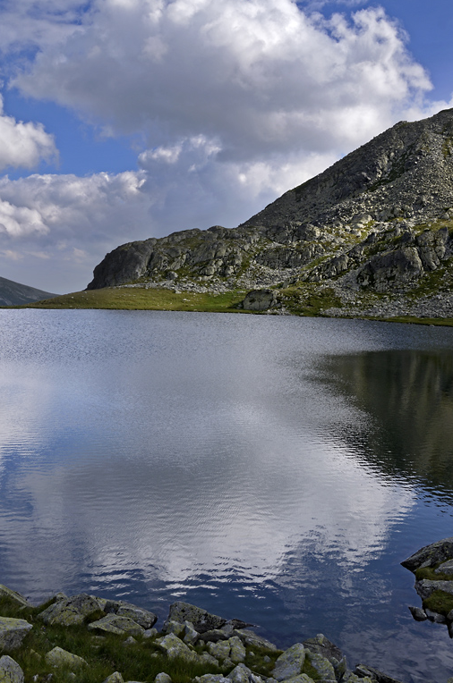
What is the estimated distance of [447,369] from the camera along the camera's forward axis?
236 ft

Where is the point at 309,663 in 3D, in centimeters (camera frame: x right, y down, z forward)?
(229, 896, 1265)

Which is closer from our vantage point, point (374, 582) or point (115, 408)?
point (374, 582)

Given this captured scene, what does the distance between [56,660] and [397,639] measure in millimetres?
10802

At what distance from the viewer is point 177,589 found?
1684 cm

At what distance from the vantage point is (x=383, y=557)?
788 inches

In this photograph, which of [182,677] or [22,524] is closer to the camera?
[182,677]

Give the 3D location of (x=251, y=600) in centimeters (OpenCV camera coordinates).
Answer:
(89, 944, 1651)

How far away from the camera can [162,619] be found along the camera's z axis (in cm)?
1507

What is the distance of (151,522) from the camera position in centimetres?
2125

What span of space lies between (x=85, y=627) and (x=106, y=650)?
5.02ft

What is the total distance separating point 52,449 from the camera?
1210 inches

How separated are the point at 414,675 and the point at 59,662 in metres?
10.2

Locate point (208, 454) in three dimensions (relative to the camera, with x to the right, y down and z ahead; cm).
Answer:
(-126, 779, 3084)

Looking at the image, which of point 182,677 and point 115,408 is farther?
point 115,408

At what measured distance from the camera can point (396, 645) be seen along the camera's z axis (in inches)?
583

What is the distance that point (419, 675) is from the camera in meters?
13.6

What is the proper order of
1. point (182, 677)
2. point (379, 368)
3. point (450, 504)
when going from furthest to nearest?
point (379, 368), point (450, 504), point (182, 677)

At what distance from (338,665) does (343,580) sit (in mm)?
5497

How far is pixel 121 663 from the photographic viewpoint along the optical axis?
11.8 metres

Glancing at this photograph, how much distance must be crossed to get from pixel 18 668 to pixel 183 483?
16.5m

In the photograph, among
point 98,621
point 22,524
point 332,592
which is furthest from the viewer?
point 22,524

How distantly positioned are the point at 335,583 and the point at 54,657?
10.9m
